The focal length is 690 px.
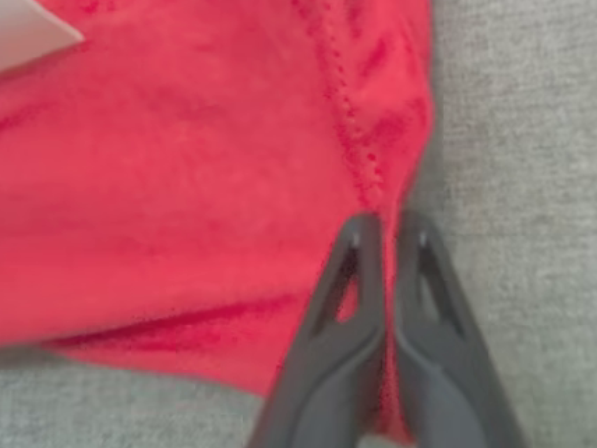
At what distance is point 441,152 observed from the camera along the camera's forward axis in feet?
0.402

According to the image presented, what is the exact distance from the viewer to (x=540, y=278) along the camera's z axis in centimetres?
11.0

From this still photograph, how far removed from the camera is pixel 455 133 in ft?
0.409

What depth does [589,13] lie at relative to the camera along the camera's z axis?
0.123 meters

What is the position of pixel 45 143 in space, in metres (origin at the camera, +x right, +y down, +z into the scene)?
(-0.051, -0.017, 0.147)

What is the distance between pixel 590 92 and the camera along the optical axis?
117mm

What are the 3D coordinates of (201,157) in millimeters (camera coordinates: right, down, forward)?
(-18, -13, 130)

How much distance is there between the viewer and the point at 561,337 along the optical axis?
106 millimetres

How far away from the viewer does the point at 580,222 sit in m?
0.111

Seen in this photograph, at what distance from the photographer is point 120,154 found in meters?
0.139

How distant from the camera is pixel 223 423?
12.5cm

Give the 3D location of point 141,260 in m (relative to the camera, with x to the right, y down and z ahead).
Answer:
(-0.030, 0.007, 0.137)
